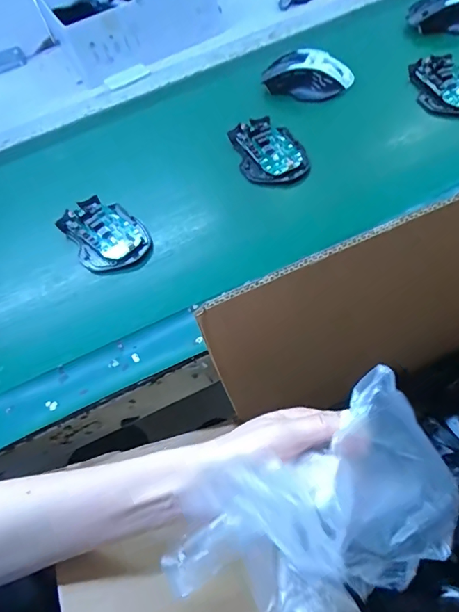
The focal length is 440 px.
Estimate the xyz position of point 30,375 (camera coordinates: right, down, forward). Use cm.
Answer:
(-17.1, 6.0, 37.7)

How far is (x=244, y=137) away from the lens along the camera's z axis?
20.05 inches

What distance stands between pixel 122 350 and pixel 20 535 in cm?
15.2

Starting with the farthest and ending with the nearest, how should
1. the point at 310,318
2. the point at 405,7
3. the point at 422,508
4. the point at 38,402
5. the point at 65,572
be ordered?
the point at 405,7, the point at 310,318, the point at 38,402, the point at 65,572, the point at 422,508

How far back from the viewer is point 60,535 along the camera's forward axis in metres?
0.279

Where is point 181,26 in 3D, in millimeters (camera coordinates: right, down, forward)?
(-73, -424, 666)

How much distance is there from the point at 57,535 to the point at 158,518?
0.209ft

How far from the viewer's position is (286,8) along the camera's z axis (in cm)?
70.4

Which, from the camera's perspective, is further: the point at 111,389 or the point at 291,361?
the point at 291,361

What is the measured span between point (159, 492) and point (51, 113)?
0.620 meters

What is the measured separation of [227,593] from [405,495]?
14.6cm

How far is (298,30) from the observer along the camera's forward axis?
0.671 meters

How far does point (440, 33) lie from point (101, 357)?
1.977 ft

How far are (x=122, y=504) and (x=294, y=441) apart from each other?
118 mm

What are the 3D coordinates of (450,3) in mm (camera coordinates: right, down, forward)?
(282, -386, 561)

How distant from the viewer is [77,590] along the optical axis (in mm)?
306

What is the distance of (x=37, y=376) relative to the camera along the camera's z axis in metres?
0.375

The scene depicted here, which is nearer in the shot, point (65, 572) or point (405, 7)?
point (65, 572)

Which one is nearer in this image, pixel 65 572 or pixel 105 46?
pixel 65 572

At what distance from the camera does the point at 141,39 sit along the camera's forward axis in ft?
2.083

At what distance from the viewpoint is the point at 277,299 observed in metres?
0.400

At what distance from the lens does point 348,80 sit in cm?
54.8

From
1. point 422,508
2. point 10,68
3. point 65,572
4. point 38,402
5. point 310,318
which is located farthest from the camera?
point 10,68
